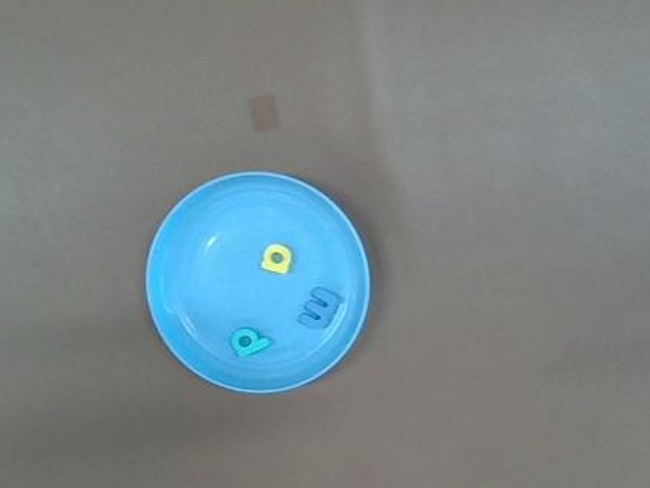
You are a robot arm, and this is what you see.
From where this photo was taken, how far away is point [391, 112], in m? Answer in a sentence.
I'd say 0.530 metres.
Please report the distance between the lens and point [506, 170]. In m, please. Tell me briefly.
Roughly 0.531 metres from the viewpoint.
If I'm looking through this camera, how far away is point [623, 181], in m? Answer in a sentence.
Its depth is about 0.529 metres.
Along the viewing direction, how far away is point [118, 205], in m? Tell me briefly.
Looks like 0.542 metres.
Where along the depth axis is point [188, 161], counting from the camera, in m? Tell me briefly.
About 0.538 metres.
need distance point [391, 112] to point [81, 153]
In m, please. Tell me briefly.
Close to 0.282 metres.
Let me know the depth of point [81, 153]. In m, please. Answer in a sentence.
That's 0.540 metres.
